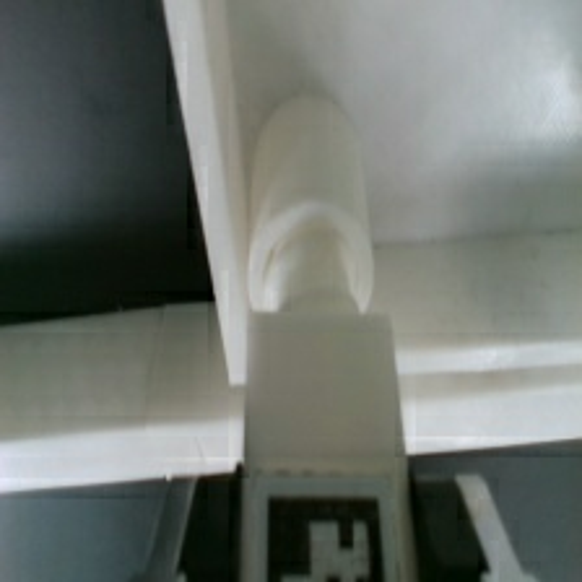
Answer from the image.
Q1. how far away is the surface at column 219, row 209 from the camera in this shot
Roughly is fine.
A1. Roughly 100 millimetres

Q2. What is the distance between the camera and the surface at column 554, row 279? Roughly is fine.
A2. Roughly 131 millimetres

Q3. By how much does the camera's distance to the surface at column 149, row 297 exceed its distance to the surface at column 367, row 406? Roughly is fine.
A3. Roughly 78 millimetres

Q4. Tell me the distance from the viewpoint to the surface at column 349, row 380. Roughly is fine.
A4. Roughly 77 millimetres

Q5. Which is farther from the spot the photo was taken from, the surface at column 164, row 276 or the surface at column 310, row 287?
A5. The surface at column 164, row 276

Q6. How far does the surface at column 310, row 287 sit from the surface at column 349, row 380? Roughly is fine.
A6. Roughly 15 millimetres

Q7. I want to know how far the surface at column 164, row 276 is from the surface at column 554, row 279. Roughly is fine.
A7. Roughly 131 millimetres

